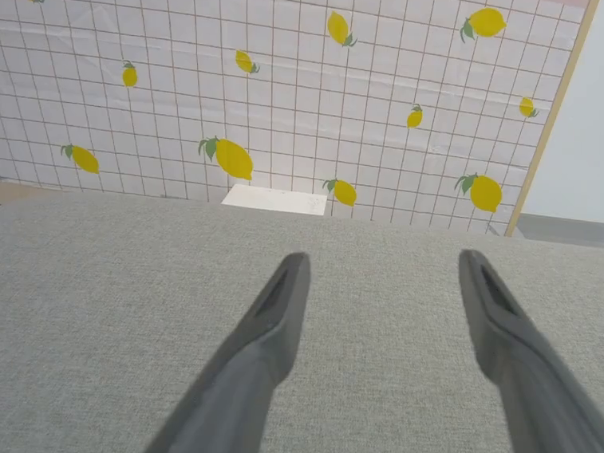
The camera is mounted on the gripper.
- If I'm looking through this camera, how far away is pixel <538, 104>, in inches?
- Around 30.1 inches
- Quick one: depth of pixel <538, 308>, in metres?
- Around 0.289 metres
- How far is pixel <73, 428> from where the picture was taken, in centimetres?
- Around 20.7 centimetres
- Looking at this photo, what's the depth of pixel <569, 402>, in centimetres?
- Around 6.1 centimetres
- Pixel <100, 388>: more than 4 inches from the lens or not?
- Yes
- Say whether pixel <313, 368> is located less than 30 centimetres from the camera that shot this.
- Yes
